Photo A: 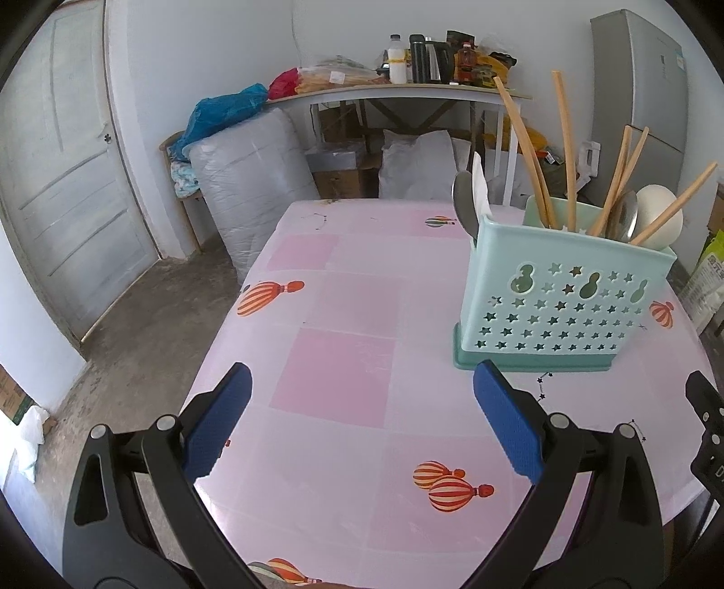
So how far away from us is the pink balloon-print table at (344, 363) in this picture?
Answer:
24.6cm
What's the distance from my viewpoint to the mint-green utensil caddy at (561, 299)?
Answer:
16.5cm
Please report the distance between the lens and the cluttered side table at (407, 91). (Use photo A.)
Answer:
81.3cm
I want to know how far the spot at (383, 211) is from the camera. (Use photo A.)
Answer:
47.7cm
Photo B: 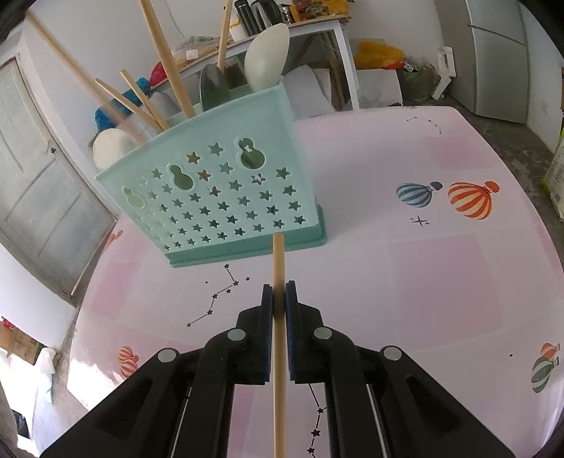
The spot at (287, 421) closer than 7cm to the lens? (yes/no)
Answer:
no
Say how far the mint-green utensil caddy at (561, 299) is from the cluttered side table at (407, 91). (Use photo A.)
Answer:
96.8cm
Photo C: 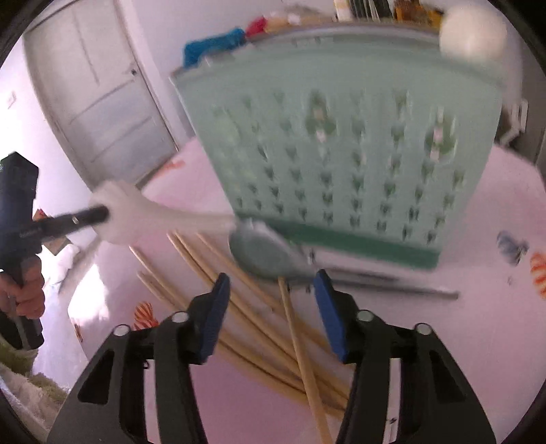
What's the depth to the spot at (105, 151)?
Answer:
119.3cm
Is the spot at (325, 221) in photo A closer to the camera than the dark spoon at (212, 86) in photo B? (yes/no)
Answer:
no
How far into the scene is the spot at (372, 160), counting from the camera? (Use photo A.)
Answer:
137.0cm
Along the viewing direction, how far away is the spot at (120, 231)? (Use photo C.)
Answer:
17.2cm
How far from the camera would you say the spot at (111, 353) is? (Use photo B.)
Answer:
19.4cm
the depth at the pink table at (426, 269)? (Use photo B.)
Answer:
16.8cm
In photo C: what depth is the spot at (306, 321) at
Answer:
12.6cm
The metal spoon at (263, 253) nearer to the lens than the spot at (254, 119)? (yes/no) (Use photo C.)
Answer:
no
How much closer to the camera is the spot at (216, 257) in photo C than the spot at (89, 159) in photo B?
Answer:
88.5cm
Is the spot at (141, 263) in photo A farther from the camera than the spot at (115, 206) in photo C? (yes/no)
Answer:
yes
